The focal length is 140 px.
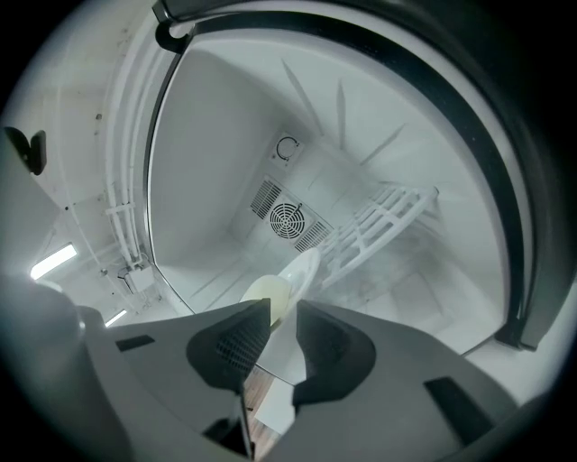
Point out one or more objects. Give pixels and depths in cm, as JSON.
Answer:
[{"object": "white coated grid shelf", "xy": [380, 222], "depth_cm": 11.1}]

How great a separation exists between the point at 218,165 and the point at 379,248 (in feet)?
0.805

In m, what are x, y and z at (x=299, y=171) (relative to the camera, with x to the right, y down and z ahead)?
(0.029, -0.116, 0.254)

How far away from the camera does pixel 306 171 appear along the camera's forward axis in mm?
248

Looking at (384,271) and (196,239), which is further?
(196,239)

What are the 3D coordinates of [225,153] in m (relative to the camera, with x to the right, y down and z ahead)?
(-0.096, -0.125, 0.193)

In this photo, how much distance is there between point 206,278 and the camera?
0.900 feet

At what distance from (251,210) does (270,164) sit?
118mm

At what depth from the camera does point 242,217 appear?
13.71 inches

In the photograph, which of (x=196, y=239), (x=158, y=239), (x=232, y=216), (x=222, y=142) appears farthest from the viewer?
(x=232, y=216)

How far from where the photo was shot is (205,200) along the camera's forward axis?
9.25 inches

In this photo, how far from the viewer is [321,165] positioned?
9.23 inches

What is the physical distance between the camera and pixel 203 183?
0.203 m

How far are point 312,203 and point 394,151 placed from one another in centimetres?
19.5

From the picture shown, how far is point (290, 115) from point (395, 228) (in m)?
0.223

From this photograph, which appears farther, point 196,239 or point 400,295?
point 196,239

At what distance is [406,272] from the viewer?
0.681 feet

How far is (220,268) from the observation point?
31.1cm
